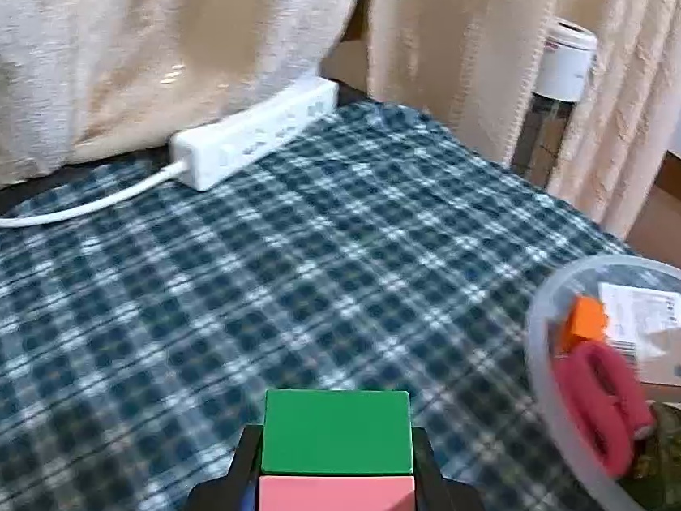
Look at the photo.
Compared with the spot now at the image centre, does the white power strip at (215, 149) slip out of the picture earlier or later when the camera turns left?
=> Later
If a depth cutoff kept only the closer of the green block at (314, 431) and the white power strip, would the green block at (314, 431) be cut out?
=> No
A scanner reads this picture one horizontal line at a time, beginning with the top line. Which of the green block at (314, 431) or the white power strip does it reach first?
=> The white power strip
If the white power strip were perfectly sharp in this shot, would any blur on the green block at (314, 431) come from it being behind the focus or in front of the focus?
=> In front of the focus
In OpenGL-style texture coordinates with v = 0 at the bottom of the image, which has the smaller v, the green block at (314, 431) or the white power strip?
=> The green block
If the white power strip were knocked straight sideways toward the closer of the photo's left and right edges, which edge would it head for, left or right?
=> Left
